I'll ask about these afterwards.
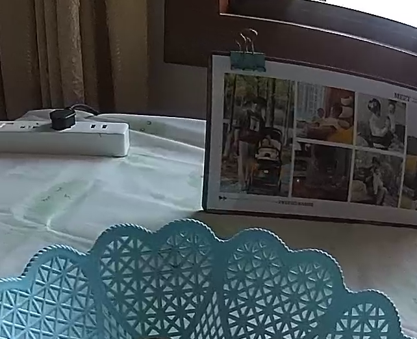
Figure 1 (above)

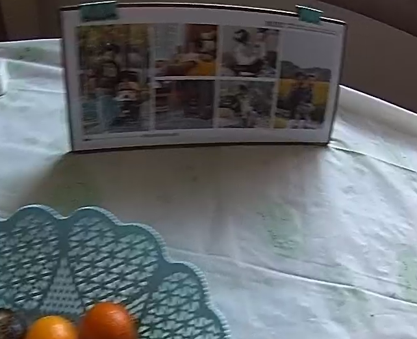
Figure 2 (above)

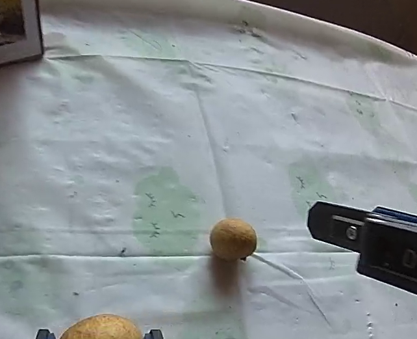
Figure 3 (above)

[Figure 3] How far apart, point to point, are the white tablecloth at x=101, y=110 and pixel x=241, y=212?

12.8cm

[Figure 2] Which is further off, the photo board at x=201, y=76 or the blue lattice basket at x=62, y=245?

the photo board

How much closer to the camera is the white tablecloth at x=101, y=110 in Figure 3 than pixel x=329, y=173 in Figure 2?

13.7cm

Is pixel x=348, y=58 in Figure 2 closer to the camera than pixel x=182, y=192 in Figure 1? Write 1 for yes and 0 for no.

0

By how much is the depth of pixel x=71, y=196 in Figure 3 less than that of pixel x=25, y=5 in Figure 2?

44.9cm

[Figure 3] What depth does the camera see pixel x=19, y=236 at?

21.4cm

